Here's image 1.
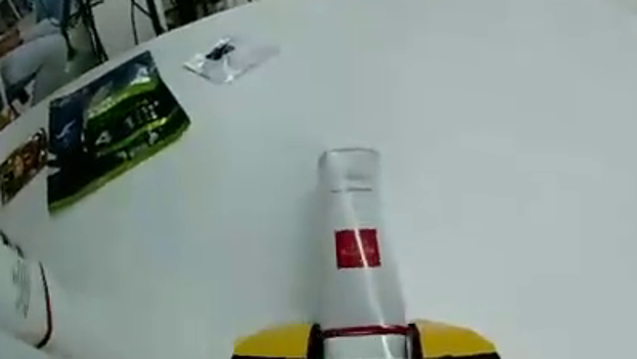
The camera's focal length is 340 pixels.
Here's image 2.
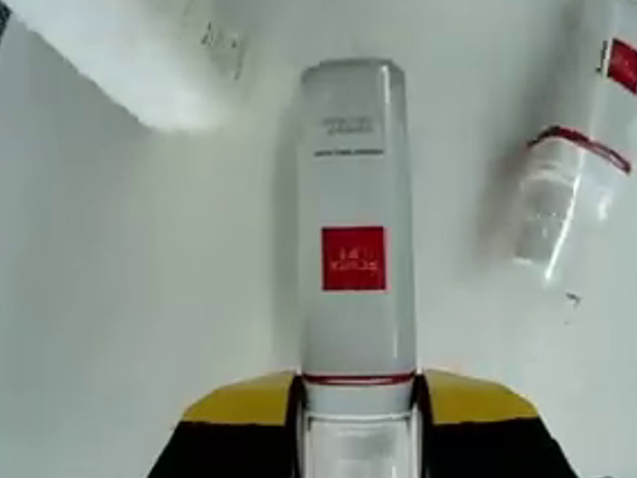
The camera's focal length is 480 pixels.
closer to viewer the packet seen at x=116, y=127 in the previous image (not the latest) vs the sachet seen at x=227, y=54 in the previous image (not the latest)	the packet
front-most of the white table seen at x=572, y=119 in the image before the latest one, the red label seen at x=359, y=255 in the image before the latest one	the red label
